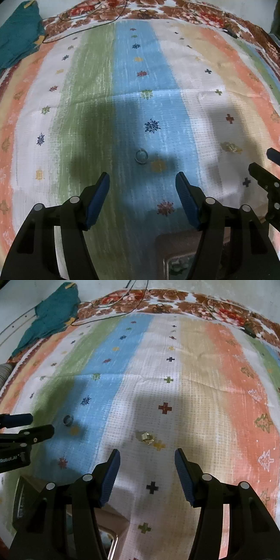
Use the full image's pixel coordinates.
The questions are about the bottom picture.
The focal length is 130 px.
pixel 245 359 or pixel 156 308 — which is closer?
pixel 245 359

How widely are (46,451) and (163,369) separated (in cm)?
25.7

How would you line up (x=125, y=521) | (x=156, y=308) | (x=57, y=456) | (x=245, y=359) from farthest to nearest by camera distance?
(x=156, y=308)
(x=245, y=359)
(x=57, y=456)
(x=125, y=521)

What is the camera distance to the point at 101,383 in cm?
23.8

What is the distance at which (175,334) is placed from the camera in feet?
1.010

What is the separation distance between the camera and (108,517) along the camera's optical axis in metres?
0.129

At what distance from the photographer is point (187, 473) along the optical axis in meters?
0.083

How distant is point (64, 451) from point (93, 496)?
0.151 m

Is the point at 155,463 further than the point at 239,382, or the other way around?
the point at 239,382

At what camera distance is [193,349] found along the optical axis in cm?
26.6

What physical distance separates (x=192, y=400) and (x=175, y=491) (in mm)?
136

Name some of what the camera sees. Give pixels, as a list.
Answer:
- floral sheet (171, 297)

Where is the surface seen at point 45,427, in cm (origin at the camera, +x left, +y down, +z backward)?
(11.4, 0.9, -12.8)

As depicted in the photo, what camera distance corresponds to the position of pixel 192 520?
117 mm

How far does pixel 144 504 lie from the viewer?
13.7 centimetres

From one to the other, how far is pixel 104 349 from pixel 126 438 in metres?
0.252

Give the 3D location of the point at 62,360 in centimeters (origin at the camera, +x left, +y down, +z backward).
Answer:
(22.6, -17.0, -30.7)

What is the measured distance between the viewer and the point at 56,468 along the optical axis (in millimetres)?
170
